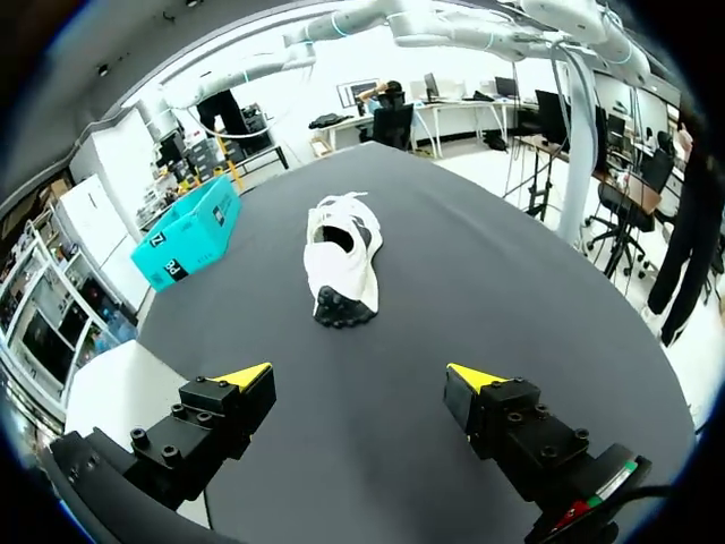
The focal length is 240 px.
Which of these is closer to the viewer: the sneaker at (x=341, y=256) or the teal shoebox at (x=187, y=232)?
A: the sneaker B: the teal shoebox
A
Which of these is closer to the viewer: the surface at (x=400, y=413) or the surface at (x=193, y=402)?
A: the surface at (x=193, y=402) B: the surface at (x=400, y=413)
A
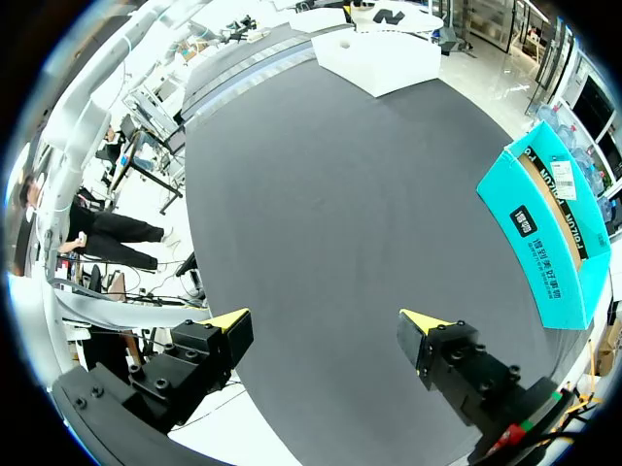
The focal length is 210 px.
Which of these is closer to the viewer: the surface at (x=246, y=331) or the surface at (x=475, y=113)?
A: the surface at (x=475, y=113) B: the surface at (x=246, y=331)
B
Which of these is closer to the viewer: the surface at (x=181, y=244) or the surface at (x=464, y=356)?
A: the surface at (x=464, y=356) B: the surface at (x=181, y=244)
A
